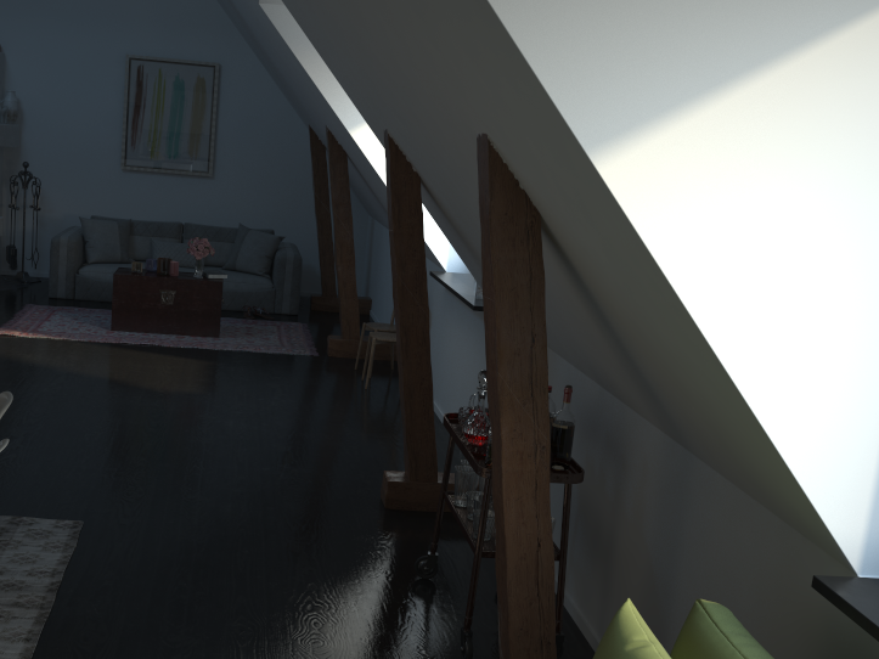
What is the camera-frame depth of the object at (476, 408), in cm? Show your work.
Edge pixels: (479, 372), (483, 447)
Real span parallel to the image plane ≈ 28.7 cm
Span in pixels = √((483 − 479)² + (447 − 372)²) = 75 px
Focal length ≈ 1080 px
Depth = focal length × real span / span in pixels = 1080 × 28.7 / 75 = 413.3 cm
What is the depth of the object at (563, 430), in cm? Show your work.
Edge pixels: (566, 385), (565, 463)
Real span parallel to the image plane ≈ 28.0 cm
Span in pixels = √((566 − 565)² + (463 − 385)²) = 78 px
Depth = focal length × real span / span in pixels = 1080 × 28.0 / 78 = 387.7 cm
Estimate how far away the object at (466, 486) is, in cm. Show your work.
Edge pixels: (462, 460), (460, 507)
Real span parallel to the image plane ≈ 19.2 cm
Span in pixels = √((462 − 460)² + (507 − 460)²) = 47 px
Depth = focal length × real span / span in pixels = 1080 × 19.2 / 47 = 441.2 cm
